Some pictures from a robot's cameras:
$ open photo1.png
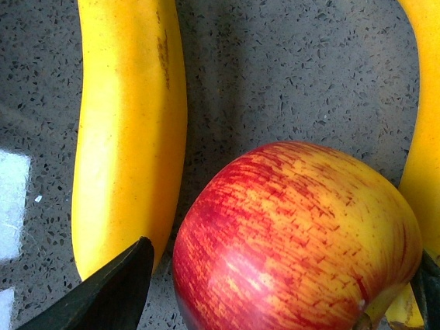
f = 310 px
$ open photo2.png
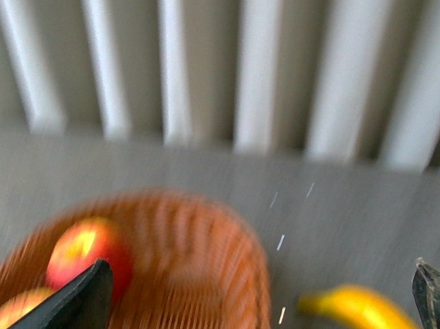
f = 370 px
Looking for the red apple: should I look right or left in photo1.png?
Right.
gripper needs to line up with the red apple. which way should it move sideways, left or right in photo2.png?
Left.
